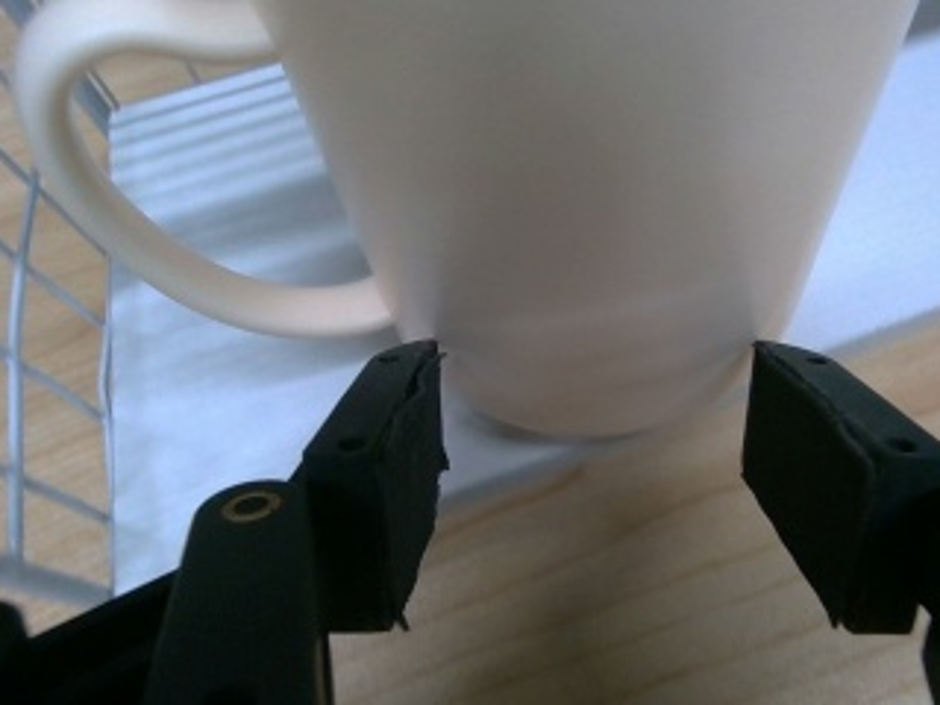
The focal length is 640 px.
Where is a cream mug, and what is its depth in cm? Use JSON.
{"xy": [588, 151], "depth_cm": 7.8}
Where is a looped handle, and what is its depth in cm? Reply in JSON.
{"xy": [83, 30], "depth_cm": 7.6}
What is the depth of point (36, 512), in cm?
14.1
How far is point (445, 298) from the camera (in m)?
0.089
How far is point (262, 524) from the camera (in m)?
0.061
